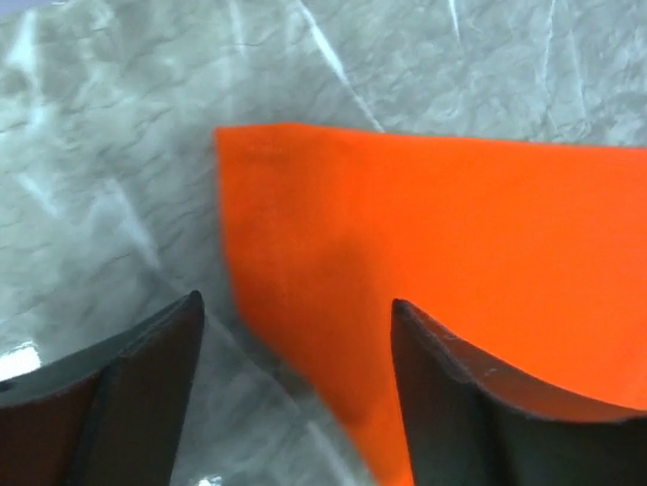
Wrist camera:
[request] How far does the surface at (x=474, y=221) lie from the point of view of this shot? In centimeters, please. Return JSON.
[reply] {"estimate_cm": 20.3}
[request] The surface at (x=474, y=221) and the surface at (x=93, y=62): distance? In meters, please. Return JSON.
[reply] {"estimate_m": 0.158}
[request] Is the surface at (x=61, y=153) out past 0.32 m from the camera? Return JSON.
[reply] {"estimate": false}
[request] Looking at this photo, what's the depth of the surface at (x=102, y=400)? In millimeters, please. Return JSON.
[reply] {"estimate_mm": 79}
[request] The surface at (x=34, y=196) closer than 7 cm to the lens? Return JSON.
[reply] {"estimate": false}
